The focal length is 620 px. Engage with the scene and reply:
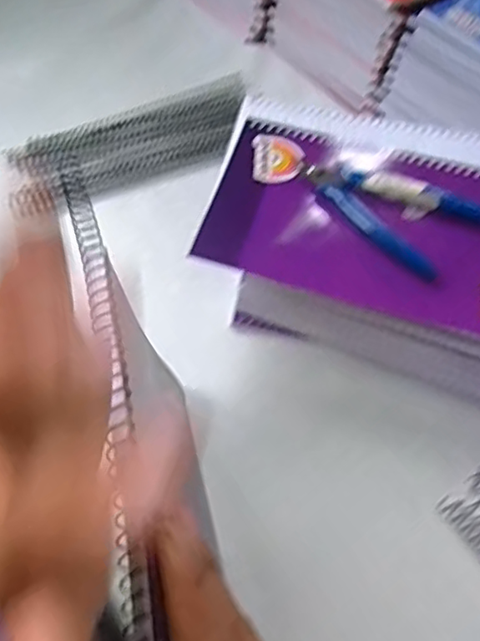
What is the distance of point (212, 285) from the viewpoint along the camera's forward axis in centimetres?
45.4

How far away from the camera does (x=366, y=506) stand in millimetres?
374

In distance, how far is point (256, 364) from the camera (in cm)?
42.1

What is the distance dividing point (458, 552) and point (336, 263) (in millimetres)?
168

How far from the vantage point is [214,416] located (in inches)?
15.57

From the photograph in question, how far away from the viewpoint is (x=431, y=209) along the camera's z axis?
0.40 metres

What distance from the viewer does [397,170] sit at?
0.40m

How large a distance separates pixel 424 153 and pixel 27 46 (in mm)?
414

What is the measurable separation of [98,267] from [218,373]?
0.16 m

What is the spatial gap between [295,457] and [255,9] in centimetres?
46.3

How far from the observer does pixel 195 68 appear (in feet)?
2.10

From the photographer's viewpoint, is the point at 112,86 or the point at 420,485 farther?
the point at 112,86

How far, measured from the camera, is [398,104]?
540 millimetres

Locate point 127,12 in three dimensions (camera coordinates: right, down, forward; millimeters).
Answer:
(-126, -347, 660)

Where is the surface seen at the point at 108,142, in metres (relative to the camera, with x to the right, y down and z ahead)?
(-0.114, -0.155, 0.524)

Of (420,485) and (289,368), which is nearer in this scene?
(420,485)

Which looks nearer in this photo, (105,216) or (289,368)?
(289,368)

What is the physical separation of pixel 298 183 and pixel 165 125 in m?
0.19

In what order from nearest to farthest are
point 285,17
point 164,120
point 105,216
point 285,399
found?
1. point 285,399
2. point 105,216
3. point 164,120
4. point 285,17

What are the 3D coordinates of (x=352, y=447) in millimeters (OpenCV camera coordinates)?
(66, 74, 391)

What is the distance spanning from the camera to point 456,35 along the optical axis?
481 millimetres

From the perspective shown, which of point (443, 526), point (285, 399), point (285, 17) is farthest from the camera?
point (285, 17)

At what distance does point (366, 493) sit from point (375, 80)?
0.36m
